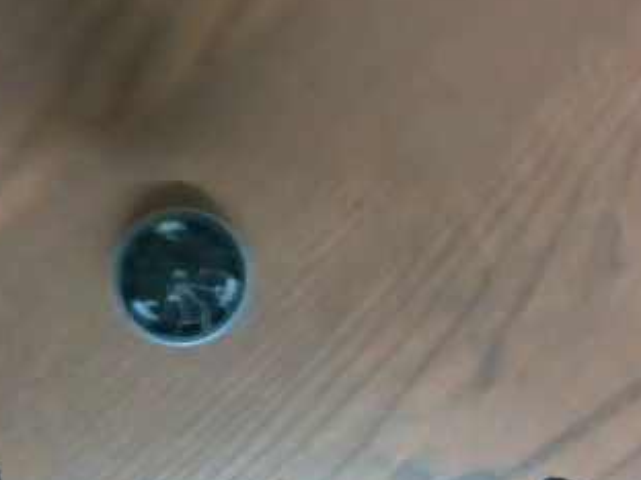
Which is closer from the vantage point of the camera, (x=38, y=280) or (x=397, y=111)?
(x=38, y=280)

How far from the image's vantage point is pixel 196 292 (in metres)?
0.245

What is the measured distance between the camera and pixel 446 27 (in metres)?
0.301

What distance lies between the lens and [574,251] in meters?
0.297

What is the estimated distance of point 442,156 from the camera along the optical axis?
0.962ft

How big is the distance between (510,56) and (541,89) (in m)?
0.020

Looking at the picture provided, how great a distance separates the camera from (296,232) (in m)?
0.279

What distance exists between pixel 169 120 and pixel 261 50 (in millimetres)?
50

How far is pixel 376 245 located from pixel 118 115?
121 mm

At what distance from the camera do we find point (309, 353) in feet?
0.898

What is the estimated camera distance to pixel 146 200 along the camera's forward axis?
10.70 inches

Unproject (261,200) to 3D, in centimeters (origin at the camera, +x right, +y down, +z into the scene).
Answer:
(-2.5, -1.6, 27.9)

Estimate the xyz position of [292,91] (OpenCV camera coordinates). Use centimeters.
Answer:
(-1.3, -6.3, 28.7)

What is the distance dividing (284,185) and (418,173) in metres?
0.057

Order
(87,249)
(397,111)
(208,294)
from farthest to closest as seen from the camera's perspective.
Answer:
1. (397,111)
2. (87,249)
3. (208,294)

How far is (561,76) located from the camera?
1.004 feet

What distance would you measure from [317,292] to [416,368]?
52 mm

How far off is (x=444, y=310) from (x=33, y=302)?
170 mm

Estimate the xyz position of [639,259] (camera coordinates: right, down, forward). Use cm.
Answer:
(13.7, 0.9, 30.1)

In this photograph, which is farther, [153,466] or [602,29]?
[602,29]

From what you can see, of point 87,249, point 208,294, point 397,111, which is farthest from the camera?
point 397,111

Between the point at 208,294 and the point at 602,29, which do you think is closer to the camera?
the point at 208,294

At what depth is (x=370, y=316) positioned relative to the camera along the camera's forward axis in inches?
11.00
